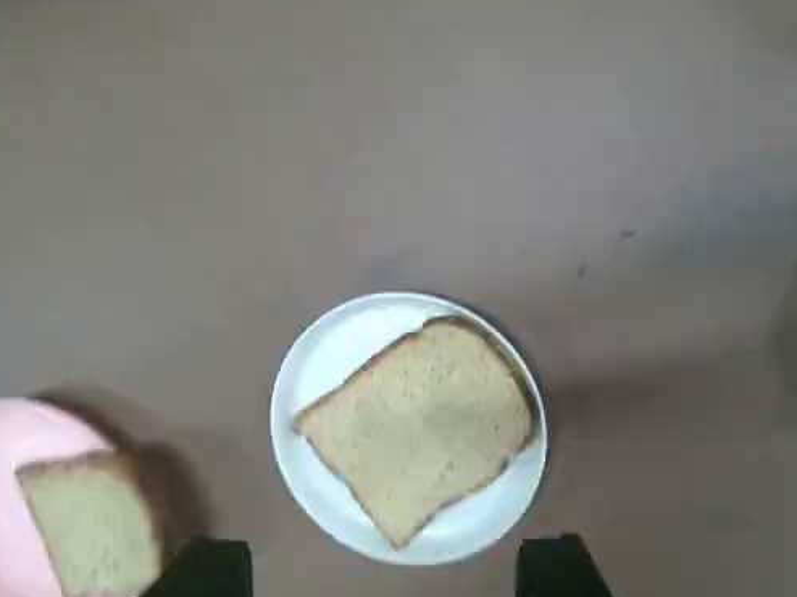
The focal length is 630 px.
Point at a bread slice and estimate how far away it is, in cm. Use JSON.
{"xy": [431, 418], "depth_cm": 39.4}
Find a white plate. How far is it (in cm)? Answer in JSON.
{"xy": [337, 344], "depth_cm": 41.6}
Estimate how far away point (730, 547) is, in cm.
39.2
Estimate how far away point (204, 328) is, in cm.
44.5
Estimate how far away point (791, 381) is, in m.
0.364
